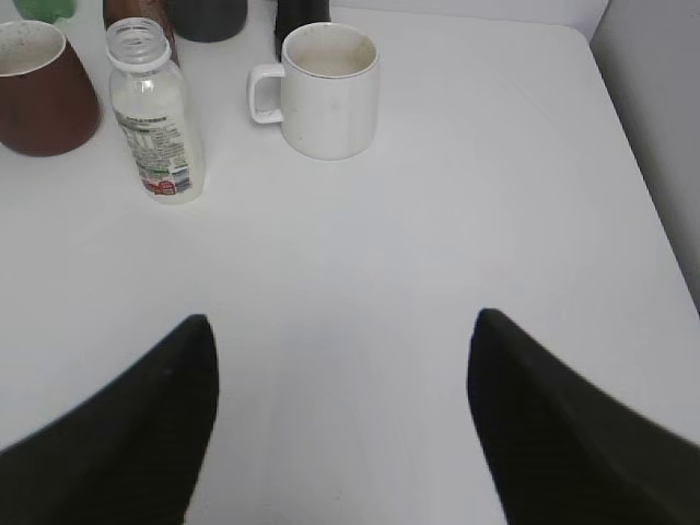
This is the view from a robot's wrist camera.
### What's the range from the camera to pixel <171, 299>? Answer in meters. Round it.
It's roughly 0.39 m from the lens.

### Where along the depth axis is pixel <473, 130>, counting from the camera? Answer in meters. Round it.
Close to 0.52 m.

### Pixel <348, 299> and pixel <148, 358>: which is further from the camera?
Pixel <348, 299> is the more distant one.

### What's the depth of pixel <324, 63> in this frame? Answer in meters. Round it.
Looks like 0.49 m.

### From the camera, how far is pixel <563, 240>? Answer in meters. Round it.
It's about 0.44 m away.

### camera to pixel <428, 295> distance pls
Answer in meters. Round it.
I'd estimate 0.40 m.

